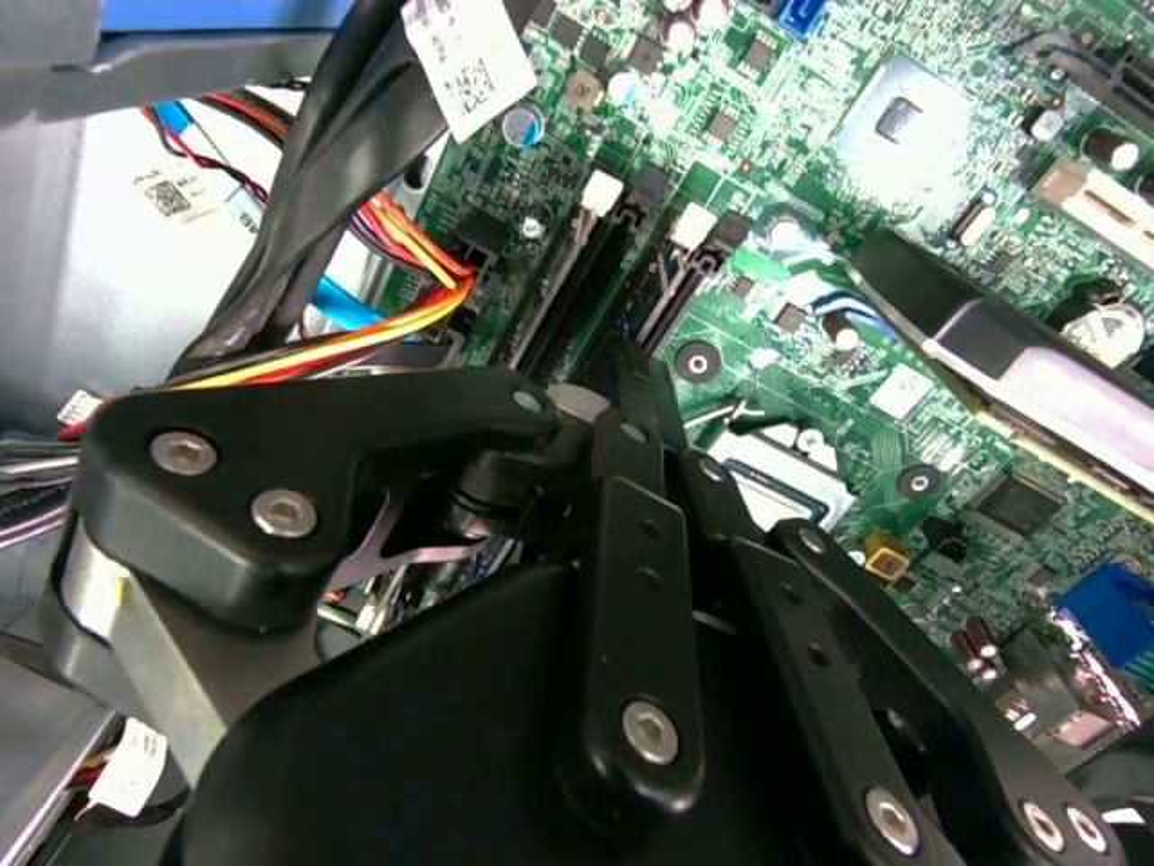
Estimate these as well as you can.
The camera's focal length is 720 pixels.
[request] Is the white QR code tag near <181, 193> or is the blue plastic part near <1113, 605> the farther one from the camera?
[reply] I'd go with the blue plastic part.
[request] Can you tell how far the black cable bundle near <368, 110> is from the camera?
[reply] The camera is 98 mm from the black cable bundle near <368, 110>.
